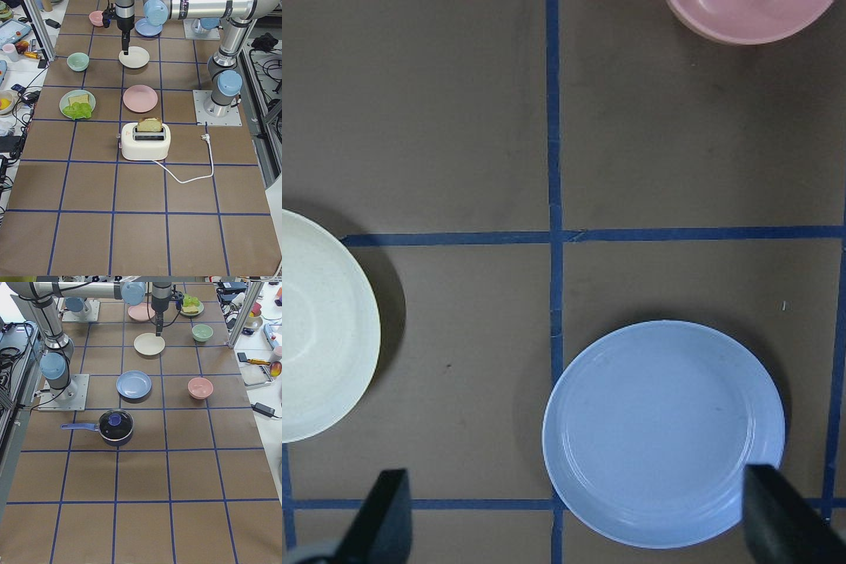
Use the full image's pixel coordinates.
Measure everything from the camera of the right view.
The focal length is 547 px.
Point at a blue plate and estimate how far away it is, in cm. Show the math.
Location: (665, 432)
Endpoints: (591, 529), (730, 338)
Size in pixels = √((730 − 591)² + (529 − 338)²) = 236 px
True size ≈ 20.3 cm
Depth = focal length × true size ÷ size in pixels = 547 × 20.3 ÷ 236 = 47.1 cm
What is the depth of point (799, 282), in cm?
45.6
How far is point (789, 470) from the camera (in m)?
0.481
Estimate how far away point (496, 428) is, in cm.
48.3
